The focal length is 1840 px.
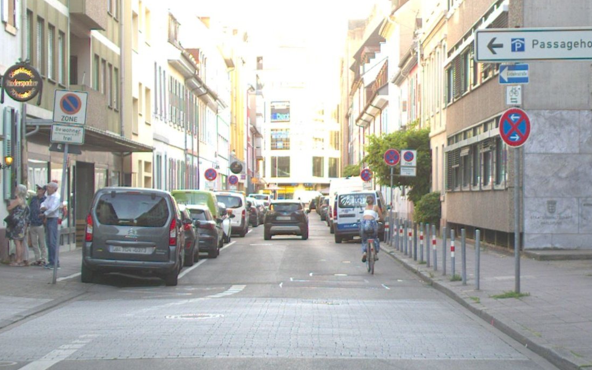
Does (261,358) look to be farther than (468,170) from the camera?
No

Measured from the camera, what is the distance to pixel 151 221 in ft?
111

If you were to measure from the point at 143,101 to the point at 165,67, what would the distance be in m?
8.83

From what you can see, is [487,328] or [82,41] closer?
[487,328]

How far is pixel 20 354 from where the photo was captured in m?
18.7

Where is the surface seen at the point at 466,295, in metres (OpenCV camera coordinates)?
(2.81, 1.80, 30.14)

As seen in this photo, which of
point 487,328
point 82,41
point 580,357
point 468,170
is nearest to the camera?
point 580,357

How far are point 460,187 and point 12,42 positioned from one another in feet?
110

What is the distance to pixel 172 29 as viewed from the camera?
7857 cm

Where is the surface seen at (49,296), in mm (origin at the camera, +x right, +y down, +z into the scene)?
(-3873, 1743, 29044)

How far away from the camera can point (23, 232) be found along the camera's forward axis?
3831cm

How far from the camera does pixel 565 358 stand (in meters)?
18.0

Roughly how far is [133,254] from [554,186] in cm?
1543

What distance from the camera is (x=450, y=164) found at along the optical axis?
7568 centimetres

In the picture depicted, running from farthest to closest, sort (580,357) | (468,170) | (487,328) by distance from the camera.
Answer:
(468,170) → (487,328) → (580,357)

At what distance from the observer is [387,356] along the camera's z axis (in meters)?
18.3

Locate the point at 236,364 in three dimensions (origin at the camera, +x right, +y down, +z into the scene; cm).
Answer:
(-55, 165, 1699)

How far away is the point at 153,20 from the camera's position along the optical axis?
66.4 m

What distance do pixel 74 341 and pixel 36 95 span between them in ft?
58.6

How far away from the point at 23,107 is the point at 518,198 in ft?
47.4

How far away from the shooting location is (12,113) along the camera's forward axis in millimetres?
38198

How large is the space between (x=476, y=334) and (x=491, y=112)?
35.2 metres

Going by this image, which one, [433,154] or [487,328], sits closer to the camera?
[487,328]
